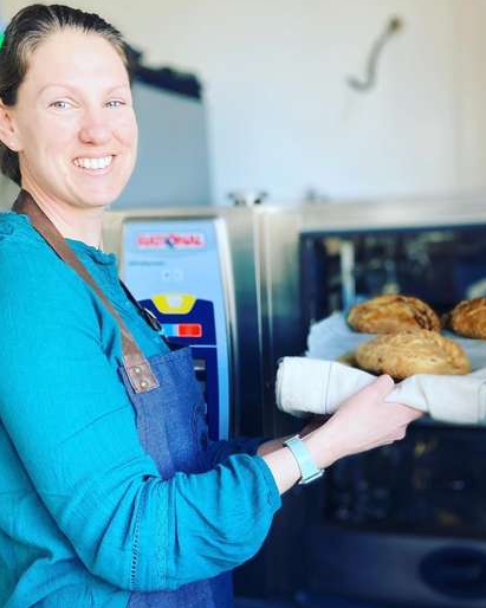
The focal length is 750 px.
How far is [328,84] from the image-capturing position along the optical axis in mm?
2238

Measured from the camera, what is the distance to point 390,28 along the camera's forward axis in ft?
7.02

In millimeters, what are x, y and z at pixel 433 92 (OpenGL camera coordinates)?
(541, 600, -2137)

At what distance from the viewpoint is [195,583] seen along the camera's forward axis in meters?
0.93

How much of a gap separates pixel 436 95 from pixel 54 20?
156 cm

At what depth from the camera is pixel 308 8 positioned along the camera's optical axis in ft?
7.29

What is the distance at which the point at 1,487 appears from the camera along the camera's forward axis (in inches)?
32.3

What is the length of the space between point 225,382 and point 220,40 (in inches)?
60.2

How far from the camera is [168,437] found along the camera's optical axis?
88 centimetres

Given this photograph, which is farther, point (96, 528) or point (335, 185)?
point (335, 185)

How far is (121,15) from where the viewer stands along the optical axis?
2422mm

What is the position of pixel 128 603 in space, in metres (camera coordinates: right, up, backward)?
(-0.13, -0.34, -0.86)

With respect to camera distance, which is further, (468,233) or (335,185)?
(335,185)

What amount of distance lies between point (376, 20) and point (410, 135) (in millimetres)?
338

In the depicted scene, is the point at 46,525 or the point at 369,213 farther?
the point at 369,213

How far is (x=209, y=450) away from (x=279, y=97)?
153 centimetres

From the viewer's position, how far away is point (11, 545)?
854 millimetres

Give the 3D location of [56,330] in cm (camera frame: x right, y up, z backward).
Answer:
(-18, -3, -74)

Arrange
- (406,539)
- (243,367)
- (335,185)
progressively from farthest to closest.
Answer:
(335,185)
(406,539)
(243,367)

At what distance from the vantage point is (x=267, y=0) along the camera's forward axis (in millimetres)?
2261

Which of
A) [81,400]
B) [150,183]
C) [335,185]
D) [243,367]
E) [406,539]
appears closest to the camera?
[81,400]

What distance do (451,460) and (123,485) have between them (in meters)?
1.22

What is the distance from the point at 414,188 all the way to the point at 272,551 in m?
1.23
